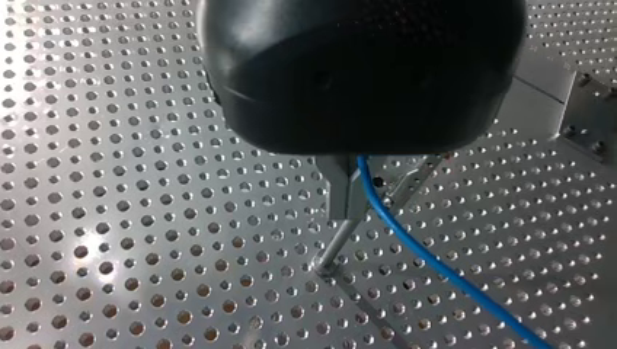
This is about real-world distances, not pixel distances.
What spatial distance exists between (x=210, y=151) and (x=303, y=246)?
0.337 ft

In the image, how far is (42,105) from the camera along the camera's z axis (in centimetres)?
33.2

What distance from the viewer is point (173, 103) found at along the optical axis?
1.170 feet

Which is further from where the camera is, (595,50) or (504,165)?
(595,50)

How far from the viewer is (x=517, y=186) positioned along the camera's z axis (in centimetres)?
38.2

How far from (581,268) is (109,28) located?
17.20 inches

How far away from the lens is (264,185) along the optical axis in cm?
34.0

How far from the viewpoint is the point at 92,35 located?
37.1 cm

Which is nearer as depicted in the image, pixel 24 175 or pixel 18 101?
pixel 24 175

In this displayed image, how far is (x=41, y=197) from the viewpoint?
0.984ft

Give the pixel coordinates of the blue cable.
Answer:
(428, 259)

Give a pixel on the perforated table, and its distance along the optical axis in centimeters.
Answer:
[109, 181], 31.4 centimeters

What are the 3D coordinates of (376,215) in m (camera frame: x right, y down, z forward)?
(0.048, 0.021, 0.341)

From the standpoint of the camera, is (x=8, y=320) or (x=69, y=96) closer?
(x=8, y=320)

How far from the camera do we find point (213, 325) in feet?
0.926

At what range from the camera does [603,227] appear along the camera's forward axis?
1.238 feet

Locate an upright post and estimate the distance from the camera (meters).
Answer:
[335,245], 0.276 meters

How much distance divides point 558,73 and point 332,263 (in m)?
0.333

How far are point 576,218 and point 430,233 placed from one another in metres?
0.138

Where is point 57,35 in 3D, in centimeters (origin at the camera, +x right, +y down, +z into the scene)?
(-21.1, -12.6, 36.5)
